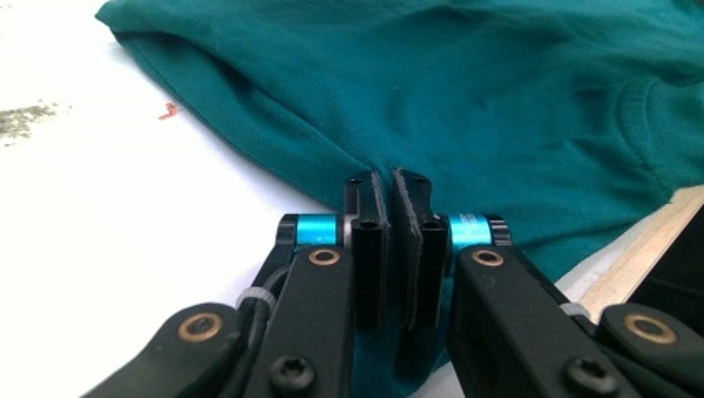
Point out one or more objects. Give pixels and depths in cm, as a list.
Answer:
- teal garment (464, 92): 16.1 cm

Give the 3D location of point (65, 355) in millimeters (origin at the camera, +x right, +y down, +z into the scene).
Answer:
(-68, 37, 84)

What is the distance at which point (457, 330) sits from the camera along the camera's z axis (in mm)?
75

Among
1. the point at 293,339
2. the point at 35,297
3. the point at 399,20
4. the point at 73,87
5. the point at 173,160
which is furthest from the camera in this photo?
the point at 399,20

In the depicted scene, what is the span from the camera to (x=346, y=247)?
0.084 meters

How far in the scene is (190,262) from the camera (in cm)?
10.3

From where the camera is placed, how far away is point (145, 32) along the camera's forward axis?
0.539 ft

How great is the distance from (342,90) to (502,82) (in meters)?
0.079

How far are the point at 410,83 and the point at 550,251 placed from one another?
3.70 inches

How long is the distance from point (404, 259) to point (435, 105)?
86 millimetres

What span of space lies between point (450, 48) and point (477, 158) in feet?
0.270

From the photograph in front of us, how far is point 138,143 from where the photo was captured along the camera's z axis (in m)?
0.132

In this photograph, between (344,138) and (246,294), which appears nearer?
(246,294)

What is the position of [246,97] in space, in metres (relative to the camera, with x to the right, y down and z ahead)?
(-0.041, -0.040, 0.139)

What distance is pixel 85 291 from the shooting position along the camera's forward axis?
0.095 meters

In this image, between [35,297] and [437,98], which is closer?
[35,297]

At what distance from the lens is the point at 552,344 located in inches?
2.04

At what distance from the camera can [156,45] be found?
163 millimetres
